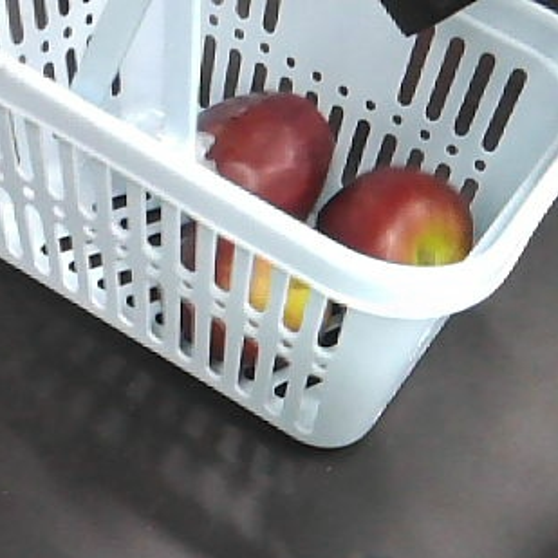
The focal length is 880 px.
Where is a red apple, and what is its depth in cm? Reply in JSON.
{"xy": [399, 215], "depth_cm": 41.5}
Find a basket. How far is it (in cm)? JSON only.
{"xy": [91, 194], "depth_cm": 37.0}
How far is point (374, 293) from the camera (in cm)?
28.9
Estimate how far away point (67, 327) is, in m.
0.430
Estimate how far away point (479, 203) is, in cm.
45.0
